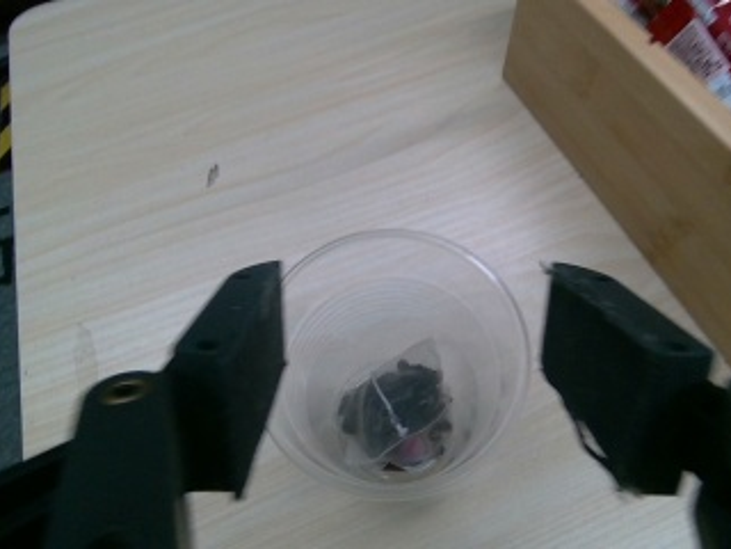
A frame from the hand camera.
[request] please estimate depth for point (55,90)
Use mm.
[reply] 325 millimetres.
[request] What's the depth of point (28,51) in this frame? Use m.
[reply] 0.347 metres.
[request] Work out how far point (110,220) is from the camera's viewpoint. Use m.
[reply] 0.270 metres.
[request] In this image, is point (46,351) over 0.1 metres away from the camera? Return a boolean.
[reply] True
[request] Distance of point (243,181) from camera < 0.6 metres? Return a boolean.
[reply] True
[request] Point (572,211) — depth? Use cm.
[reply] 25.0 centimetres.
